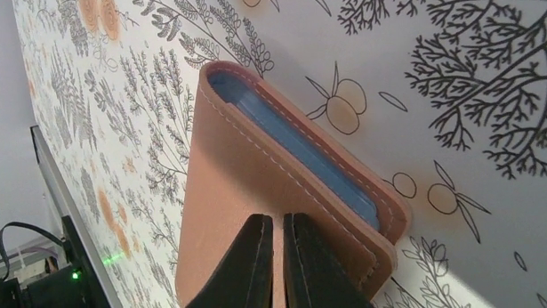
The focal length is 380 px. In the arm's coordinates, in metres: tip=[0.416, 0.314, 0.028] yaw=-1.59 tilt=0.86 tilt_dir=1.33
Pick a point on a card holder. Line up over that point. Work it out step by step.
Card holder: at (270, 169)
Where the gripper would land: (334, 206)
Gap right in the image ≈ -0.006 m
Gap up in the image ≈ 0.015 m
Image right, in the arm's axes = (cos(yaw), sin(yaw)) = (cos(-1.59), sin(-1.59)) = (-0.019, -1.000)
Image up, in the arm's axes = (-sin(yaw), cos(yaw)) = (1.000, -0.019)
Move = gap right × image right + gap up × image up = -0.006 × (-0.019, -1.000) + 0.015 × (1.000, -0.019) = (0.015, 0.006) m
Goal = tip + move = (0.416, 0.314) + (0.015, 0.006) = (0.431, 0.320) m
Distance to move = √(0.015² + 0.006²) = 0.016 m
Already lined up (within 0.02 m)? 0.016 < 0.02, so yes
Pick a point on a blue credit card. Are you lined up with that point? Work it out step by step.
Blue credit card: at (231, 89)
Where the gripper would land: (334, 206)
Gap right in the image ≈ -0.033 m
Gap up in the image ≈ 0.030 m
Image right, in the arm's axes = (cos(yaw), sin(yaw)) = (cos(-1.59), sin(-1.59)) = (-0.019, -1.000)
Image up, in the arm's axes = (-sin(yaw), cos(yaw)) = (1.000, -0.019)
Move = gap right × image right + gap up × image up = -0.033 × (-0.019, -1.000) + 0.030 × (1.000, -0.019) = (0.031, 0.032) m
Goal = tip + move = (0.416, 0.314) + (0.031, 0.032) = (0.447, 0.346) m
Distance to move = √(0.031² + 0.032²) = 0.045 m
Lined up (within 0.02 m)? 0.045 ≥ 0.02, so no
